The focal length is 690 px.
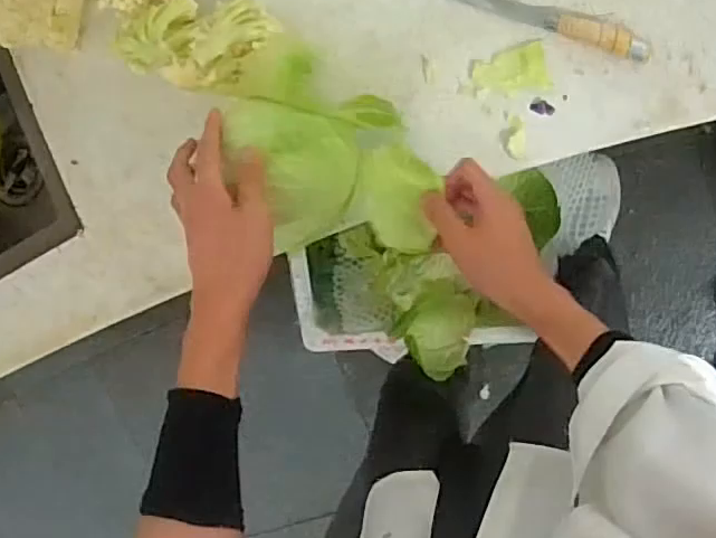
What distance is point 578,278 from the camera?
44.80 inches

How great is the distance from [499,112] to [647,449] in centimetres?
35.3

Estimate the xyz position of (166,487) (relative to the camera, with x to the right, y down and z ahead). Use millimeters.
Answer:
(-127, 140, 424)

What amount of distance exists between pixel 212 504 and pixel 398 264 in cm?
70.1

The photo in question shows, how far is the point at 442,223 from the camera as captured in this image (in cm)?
54.7

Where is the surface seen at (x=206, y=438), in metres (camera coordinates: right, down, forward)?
(-0.101, 0.110, 0.437)

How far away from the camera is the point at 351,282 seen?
1.163 m

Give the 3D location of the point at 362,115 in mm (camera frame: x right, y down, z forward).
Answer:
(4, -126, 553)

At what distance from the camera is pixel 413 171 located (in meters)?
0.558

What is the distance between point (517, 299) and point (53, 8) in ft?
1.690

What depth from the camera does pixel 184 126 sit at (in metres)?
0.648

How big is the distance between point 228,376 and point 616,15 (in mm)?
465

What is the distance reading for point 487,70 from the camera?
2.012 ft

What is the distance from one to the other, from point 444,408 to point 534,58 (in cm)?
54.8

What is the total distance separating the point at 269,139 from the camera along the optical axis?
513 millimetres

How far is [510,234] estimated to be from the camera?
51.7 cm

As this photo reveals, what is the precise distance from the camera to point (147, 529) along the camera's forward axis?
0.404m
